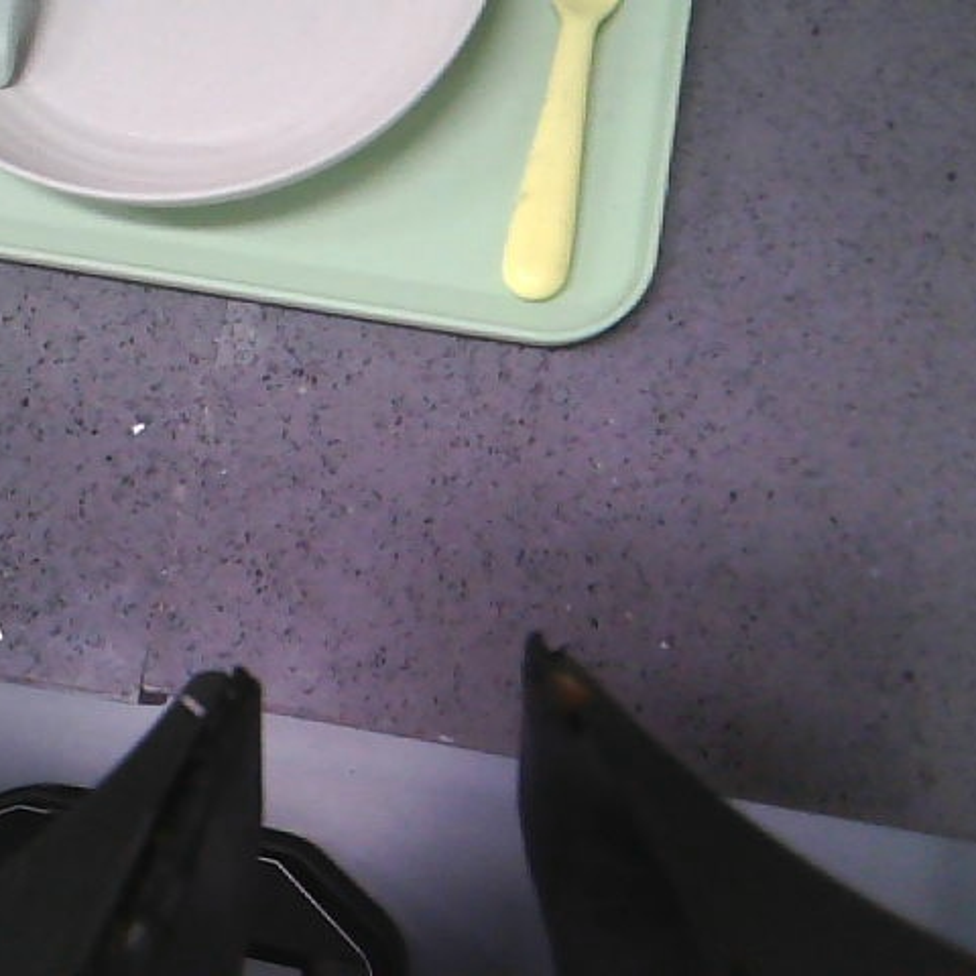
1. What's the along-axis gap between the gripper tips and the fork located at [541, 232], in cm? Round it.
about 24 cm
2. What move in the plane normal to the approach direction makes the tool tip face the fork located at [541, 232] head-on, in cm? Round it.
right 5 cm, then up 3 cm
